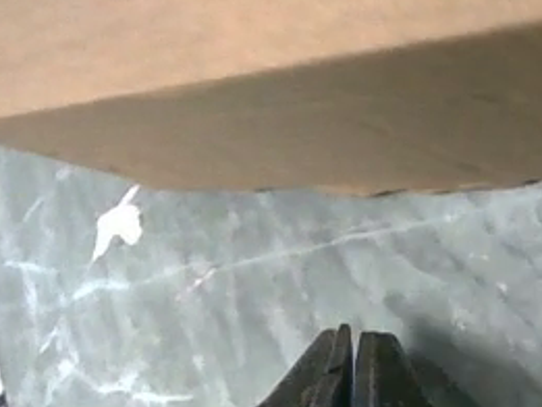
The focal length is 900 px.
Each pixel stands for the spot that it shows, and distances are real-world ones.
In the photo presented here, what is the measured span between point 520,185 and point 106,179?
0.149 meters

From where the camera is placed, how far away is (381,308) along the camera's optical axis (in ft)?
0.509

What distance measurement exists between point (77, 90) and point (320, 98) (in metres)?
0.046

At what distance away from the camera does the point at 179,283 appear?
0.716 ft

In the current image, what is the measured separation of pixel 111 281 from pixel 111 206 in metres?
0.020

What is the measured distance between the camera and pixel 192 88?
0.104 metres

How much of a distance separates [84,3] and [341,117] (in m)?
0.044

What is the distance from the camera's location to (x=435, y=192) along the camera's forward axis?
5.59 inches

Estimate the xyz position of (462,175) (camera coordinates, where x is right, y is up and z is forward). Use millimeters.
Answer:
(27, 4, 125)

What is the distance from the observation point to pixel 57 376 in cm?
28.9

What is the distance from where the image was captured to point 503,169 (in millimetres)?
117

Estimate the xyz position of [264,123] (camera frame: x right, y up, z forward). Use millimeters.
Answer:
(0, 10, 113)

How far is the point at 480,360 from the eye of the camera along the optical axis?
0.443ft

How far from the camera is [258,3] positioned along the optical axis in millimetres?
91

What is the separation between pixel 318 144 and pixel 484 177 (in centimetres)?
2.5

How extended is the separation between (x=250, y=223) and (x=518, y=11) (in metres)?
0.131

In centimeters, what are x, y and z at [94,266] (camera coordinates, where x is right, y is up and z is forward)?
(-4.9, -1.8, 26.3)

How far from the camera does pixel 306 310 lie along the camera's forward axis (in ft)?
0.572
